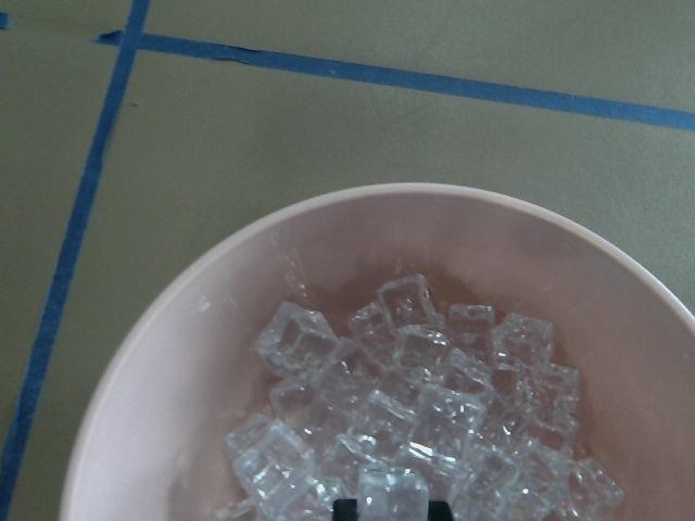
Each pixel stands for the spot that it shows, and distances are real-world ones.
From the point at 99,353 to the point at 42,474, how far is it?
0.200 ft

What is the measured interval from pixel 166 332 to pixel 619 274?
143mm

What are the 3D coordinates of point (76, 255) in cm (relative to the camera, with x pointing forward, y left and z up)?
(25.7, 13.9, 0.2)

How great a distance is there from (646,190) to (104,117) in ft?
0.945

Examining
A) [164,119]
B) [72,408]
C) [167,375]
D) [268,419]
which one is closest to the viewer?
[167,375]

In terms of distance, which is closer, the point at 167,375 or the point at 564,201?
the point at 167,375

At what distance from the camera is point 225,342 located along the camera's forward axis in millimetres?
194

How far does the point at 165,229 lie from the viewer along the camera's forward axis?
10.17 inches

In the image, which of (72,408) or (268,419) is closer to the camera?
(268,419)

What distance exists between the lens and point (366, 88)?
0.271m

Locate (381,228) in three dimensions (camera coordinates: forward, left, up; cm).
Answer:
(17.7, -1.2, 1.1)

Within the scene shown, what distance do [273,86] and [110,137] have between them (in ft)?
0.299

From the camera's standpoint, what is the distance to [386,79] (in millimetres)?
272

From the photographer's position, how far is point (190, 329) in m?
0.168

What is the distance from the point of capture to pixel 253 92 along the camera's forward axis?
0.272 m

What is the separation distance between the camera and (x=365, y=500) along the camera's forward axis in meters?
0.151

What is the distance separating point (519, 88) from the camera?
0.884 ft

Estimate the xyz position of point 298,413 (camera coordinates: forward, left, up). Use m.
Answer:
(0.201, 0.020, -0.062)

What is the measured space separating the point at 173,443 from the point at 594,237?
163 millimetres

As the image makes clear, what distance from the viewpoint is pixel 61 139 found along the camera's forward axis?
0.269 m

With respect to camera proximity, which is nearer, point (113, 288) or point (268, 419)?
point (268, 419)

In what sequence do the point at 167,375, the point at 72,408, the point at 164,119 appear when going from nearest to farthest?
1. the point at 167,375
2. the point at 72,408
3. the point at 164,119

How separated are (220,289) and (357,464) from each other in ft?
0.268
